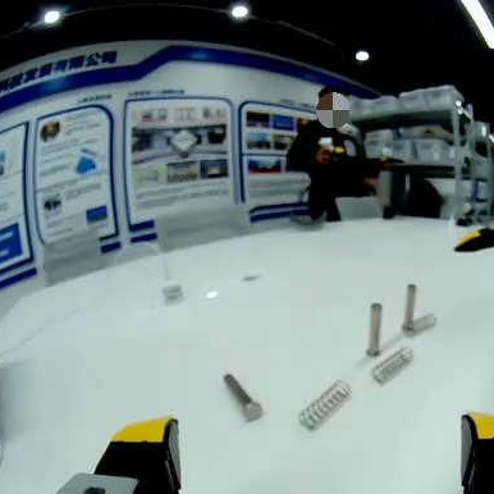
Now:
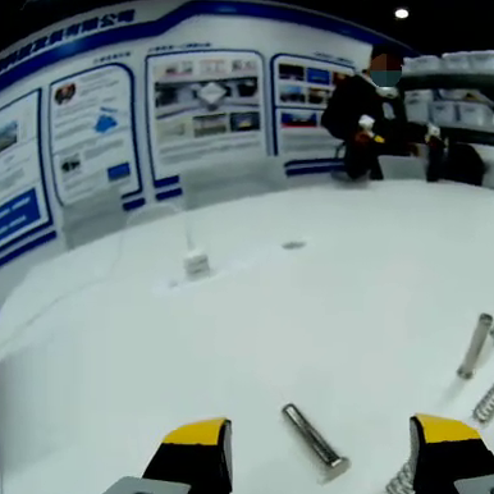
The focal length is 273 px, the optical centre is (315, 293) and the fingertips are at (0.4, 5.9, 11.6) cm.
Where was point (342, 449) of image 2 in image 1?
[266, 402]
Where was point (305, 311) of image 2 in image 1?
[256, 321]
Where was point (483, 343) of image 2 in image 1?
[379, 327]
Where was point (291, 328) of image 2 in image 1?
[243, 332]
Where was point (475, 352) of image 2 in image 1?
[375, 334]
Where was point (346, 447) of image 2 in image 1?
[267, 401]
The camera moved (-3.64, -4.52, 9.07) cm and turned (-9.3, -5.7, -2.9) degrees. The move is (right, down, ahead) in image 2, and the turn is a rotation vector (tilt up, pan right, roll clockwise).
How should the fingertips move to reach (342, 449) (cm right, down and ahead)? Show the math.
In image 1: (266, 402)
Lens distortion: too large to triangulate
Estimated depth ~ 15.1 cm
Right of the camera ~ 1.7 cm
Down from the camera ~ 9.9 cm
From the fingertips = (right, down, depth) - fingertips = (1.7, 9.9, 15.1) - (0.4, 5.9, 11.6) = (1.3, 4.0, 3.5) cm
If I closed now, would that point be between the fingertips? no
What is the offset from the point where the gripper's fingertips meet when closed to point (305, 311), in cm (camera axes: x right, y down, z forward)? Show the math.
In image 1: (256, 321)
Lens distortion: small
Corrected for the turn = (256, 321) rotated by (9.3, 5.7, 2.9) degrees = (284, 274)
Disparity in y = 274 - 311 = -37 px
Pixels from centre = 274 - 293 = -19 px
Depth = (focal length * move down - pixels from centre * move ahead) / disparity = (273 * (-4.52) - (-19) * 9.07) / (-37) = (-1233.96 - (-172.33)) / (-37) = -1061.63 / (-37) = 28.7 cm
Right of the camera = (x - centre x) * depth / focal length = (305 - 315) * 28.7 / 273 = -1.1 cm
Down from the camera = (y - centre y) * depth / focal length = (311 - 293) * 28.7 / 273 = 1.9 cm
From the fingertips = (right, down, depth) - fingertips = (-1.1, 1.9, 28.7) - (0.4, 5.9, 11.6) = (-1.5, -4.0, 17.1) cm
If I closed now, would that point be between the fingertips? no
